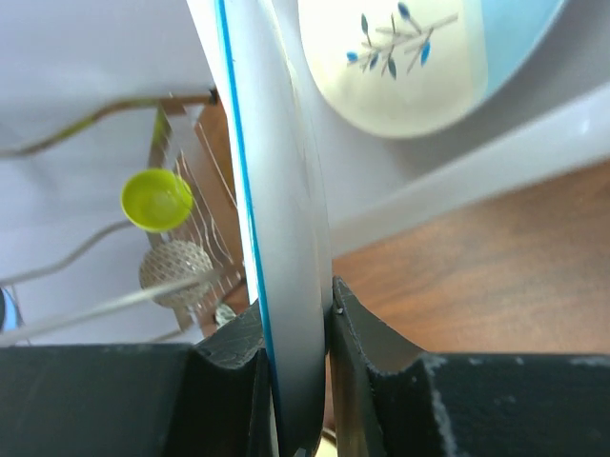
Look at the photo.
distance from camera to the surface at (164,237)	637 mm
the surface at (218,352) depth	72 mm
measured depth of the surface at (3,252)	755 mm
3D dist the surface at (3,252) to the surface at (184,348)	950 mm
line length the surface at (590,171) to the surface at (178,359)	255 mm
